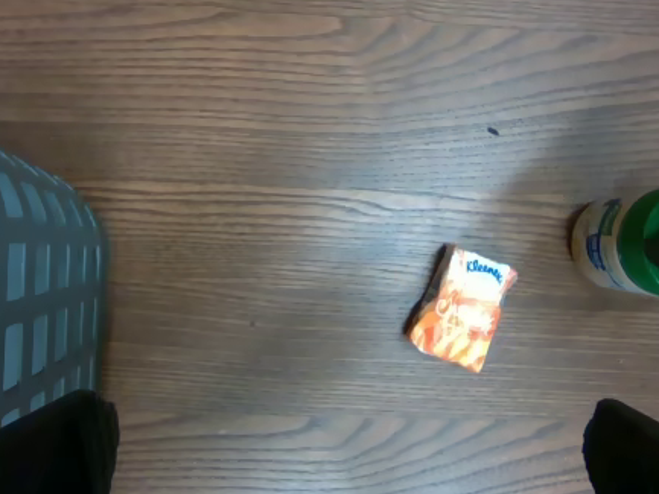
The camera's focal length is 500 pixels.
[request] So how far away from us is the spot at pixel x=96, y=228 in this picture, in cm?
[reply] 31.4
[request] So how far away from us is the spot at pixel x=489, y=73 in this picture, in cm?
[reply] 35.2
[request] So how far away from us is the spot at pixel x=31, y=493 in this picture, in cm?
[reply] 7.8
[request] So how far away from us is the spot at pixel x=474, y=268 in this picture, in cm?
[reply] 32.1
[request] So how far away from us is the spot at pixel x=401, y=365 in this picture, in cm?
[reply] 35.4
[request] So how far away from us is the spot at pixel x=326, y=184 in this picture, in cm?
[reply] 35.2
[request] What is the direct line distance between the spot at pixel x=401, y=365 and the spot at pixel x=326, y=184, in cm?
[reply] 14.0
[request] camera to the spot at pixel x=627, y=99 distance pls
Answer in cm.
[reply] 35.2
